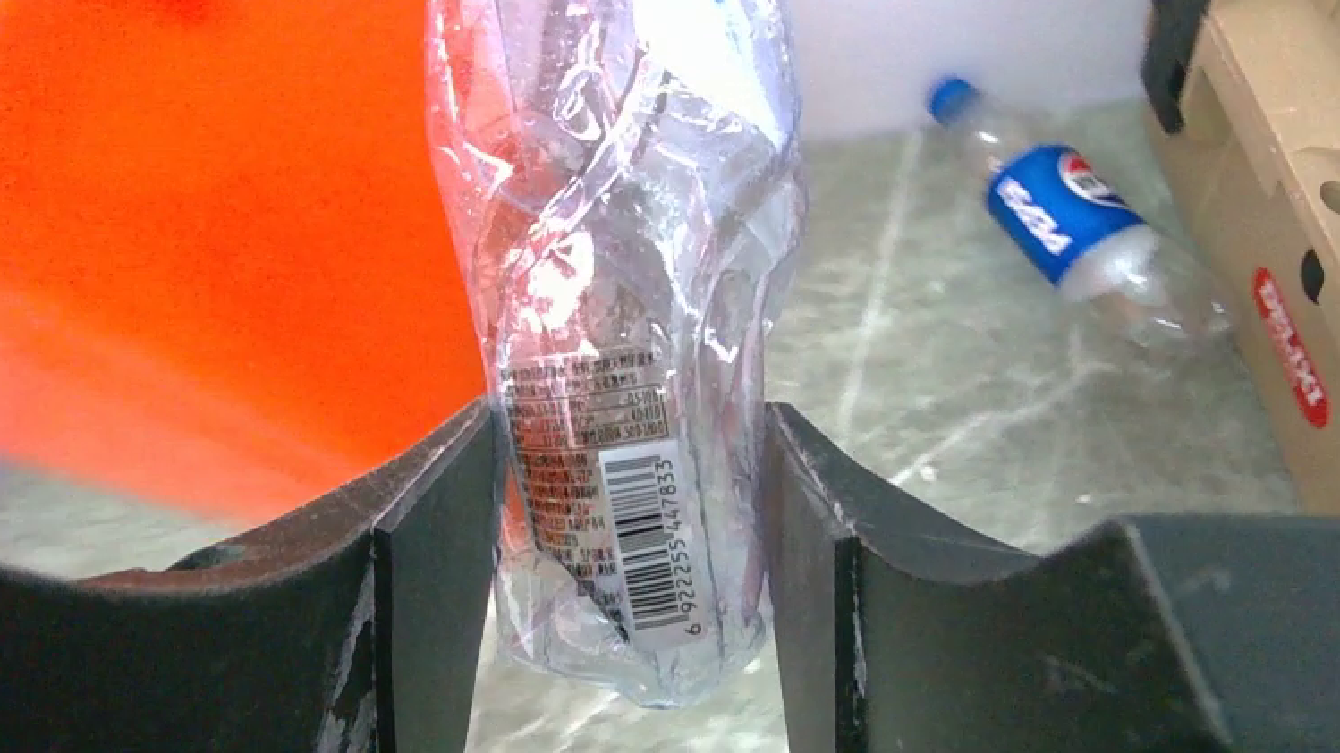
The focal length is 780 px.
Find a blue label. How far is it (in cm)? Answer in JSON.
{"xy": [1056, 208], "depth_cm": 42.3}
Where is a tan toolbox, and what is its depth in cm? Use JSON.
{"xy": [1276, 65], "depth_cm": 28.1}
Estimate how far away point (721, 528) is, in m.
0.12
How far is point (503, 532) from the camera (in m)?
0.12
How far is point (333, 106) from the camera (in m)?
0.29
